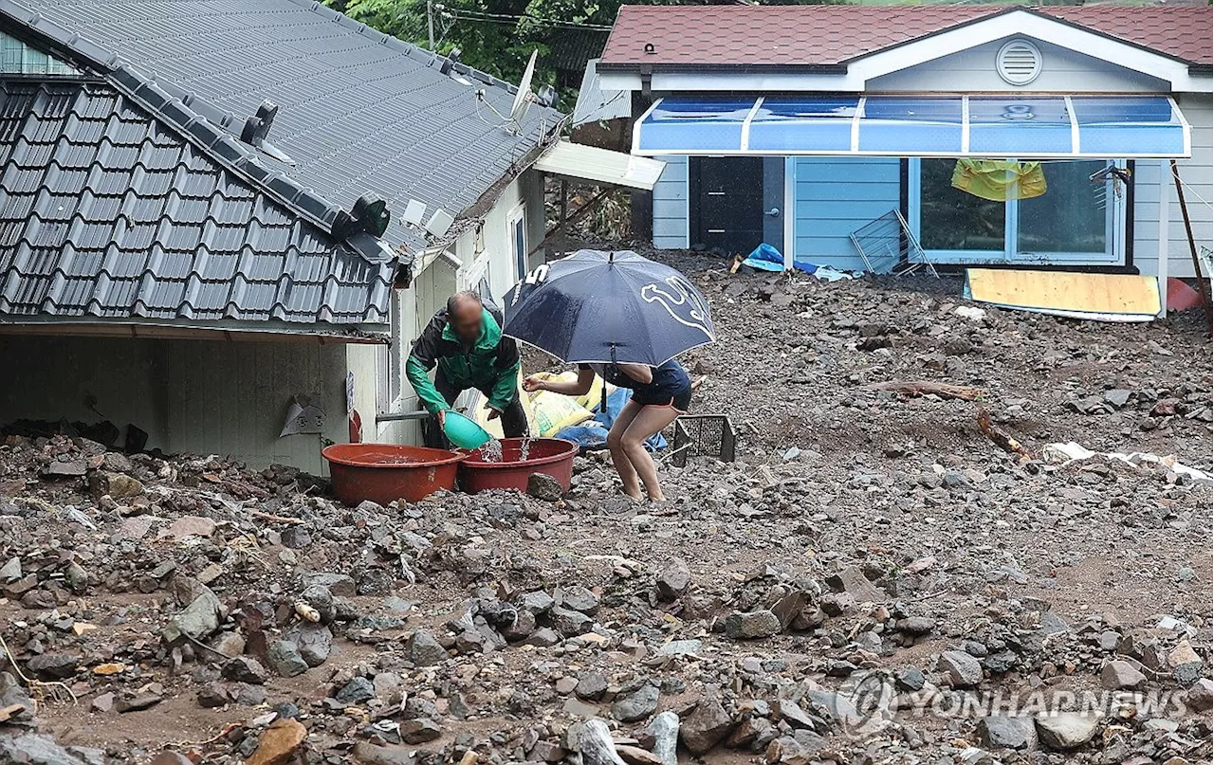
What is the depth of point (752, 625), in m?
12.172
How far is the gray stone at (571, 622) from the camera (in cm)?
1214.1
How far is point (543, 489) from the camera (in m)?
18.219
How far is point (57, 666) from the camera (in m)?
10.336
